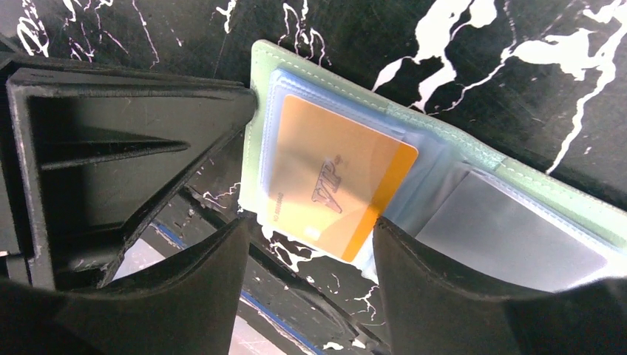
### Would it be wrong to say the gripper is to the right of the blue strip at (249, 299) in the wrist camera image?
no

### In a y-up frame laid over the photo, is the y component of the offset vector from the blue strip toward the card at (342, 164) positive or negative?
positive

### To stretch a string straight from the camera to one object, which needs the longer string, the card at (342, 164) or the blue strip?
the blue strip

